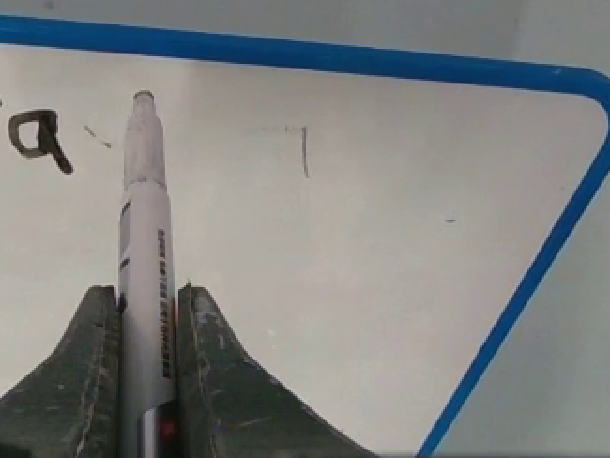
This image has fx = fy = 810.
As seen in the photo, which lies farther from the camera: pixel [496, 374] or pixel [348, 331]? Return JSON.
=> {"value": "pixel [496, 374]"}
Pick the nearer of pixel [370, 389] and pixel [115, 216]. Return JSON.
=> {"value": "pixel [115, 216]"}
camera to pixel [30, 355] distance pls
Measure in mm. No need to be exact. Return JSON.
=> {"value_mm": 270}
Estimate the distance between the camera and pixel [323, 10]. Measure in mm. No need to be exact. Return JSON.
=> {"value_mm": 397}
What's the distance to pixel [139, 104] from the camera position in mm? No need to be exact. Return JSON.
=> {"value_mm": 171}
